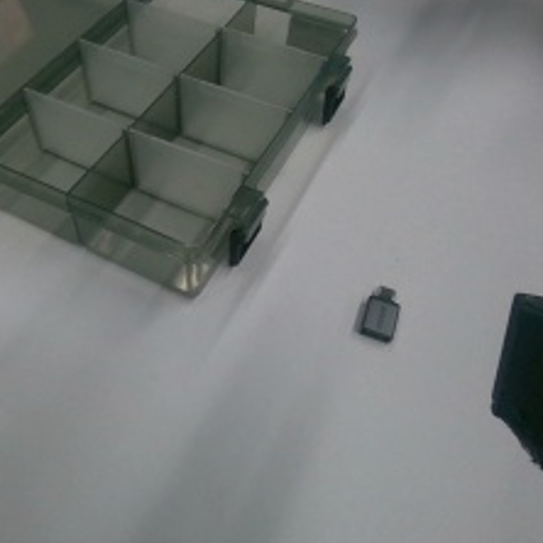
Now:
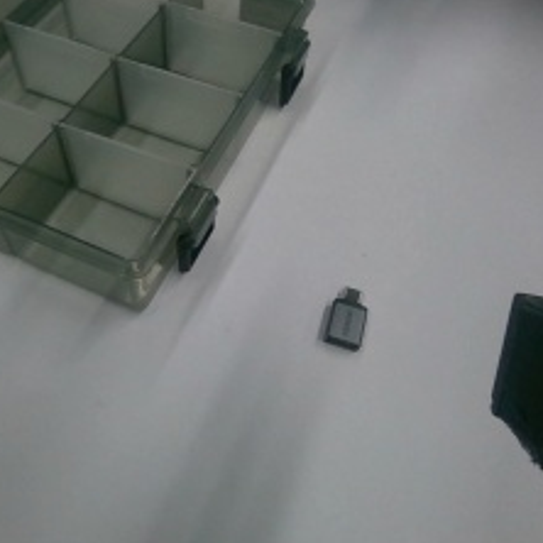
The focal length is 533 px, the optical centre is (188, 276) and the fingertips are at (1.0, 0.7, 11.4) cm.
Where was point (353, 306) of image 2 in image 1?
[387, 303]
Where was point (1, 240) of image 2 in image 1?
[70, 229]
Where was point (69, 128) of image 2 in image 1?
[137, 133]
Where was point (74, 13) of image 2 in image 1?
[137, 35]
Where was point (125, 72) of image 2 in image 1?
[186, 87]
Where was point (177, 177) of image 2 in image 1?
[232, 179]
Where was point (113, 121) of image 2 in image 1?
[171, 132]
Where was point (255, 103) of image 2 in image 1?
[300, 120]
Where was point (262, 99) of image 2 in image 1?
[307, 116]
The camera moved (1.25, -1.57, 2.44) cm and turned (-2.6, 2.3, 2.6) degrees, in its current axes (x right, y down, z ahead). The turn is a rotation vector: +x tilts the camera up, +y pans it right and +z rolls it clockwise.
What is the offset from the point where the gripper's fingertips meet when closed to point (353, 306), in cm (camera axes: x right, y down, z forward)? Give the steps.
Same point in image 1: (387, 303)
Lens distortion: small
Without the rotation = (387, 303) rotated by (2.6, -2.3, -2.6) degrees = (363, 270)
Shift in y = 270 - 306 = -36 px
Pixels from centre = 270 - 276 = -6 px
Depth = (focal length × move down - pixels from centre × move ahead) / shift = (533 × (-1.57) - (-6) × 2.44) / (-36) = (-836.81 - (-14.64)) / (-36) = -822.17 / (-36) = 22.8 cm
Right of the camera = (x - centre x) × depth / focal length = (353 - 188) × 22.8 / 533 = 7.1 cm
Down from the camera = (y - centre y) × depth / focal length = (306 - 276) × 22.8 / 533 = 1.3 cm
From the fingertips = (right, down, depth) - fingertips = (7.1, 1.3, 22.8) - (1.0, 0.7, 11.4) = (6.1, 0.6, 11.4) cm
Would the fingertips close on that exact spot? no
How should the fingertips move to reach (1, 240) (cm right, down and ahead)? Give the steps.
Same point in image 1: (70, 229)
Lens distortion: small
Without the rotation = (70, 229) rotated by (2.6, -2.3, -2.6) degrees = (44, 210)
Shift in x = 44 - 1 = 43 px
Pixels from centre = 44 - 188 = -144 px
Depth = (focal length × move right - pixels from centre × move ahead) / shift = (533 × 1.25 - (-144) × 2.44) / 43 = (666.25 - (-351.36)) / 43 = 1017.61 / 43 = 23.7 cm
Right of the camera = (x - centre x) × depth / focal length = (1 - 188) × 23.7 / 533 = -8.3 cm
Down from the camera = (y - centre y) × depth / focal length = (240 - 276) × 23.7 / 533 = -1.6 cm
From the fingertips = (right, down, depth) - fingertips = (-8.3, -1.6, 23.7) - (1.0, 0.7, 11.4) = (-9.3, -2.3, 12.3) cm
Would the fingertips close on that exact spot? no
